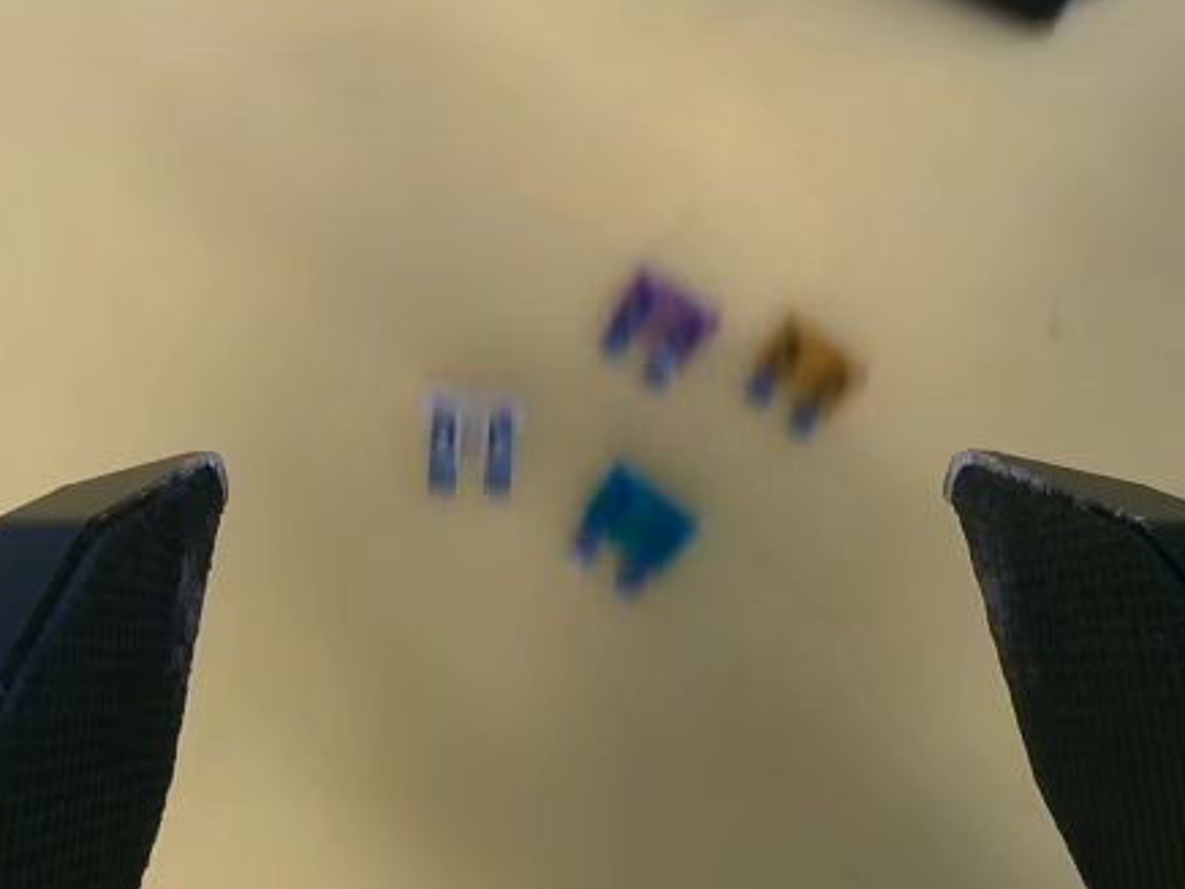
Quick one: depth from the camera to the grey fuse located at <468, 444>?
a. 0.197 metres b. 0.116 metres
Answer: a.
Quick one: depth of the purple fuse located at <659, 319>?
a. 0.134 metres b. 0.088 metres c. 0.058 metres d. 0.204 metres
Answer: d.
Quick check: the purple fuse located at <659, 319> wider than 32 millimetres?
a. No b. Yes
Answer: a.
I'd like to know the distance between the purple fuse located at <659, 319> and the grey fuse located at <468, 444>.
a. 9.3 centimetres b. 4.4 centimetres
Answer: b.
